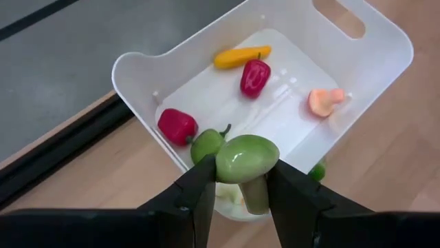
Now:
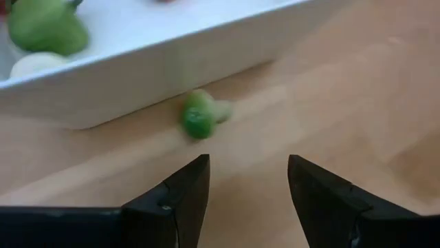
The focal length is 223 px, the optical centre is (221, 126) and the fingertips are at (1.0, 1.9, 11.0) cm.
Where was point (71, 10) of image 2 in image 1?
[223, 138]
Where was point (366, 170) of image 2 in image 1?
out of view
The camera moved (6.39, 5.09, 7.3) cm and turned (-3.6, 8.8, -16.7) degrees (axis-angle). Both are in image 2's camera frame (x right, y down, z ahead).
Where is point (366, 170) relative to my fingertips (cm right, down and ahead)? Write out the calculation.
In image 1: out of view, so can't triangulate
Depth by eye ≈ 18.3 cm
Right of the camera = (x − centre x) × depth / focal length = (366 − 221) × 18.3 / 223 = 11.9 cm
Down from the camera = (y − centre y) × depth / focal length = (170 − 126) × 18.3 / 223 = 3.6 cm
Offset = (right, down, depth) − fingertips = (11.9, 3.6, 18.3) − (1.0, 1.9, 11.0) = (10.9, 1.7, 7.3) cm
Between the fingers? no
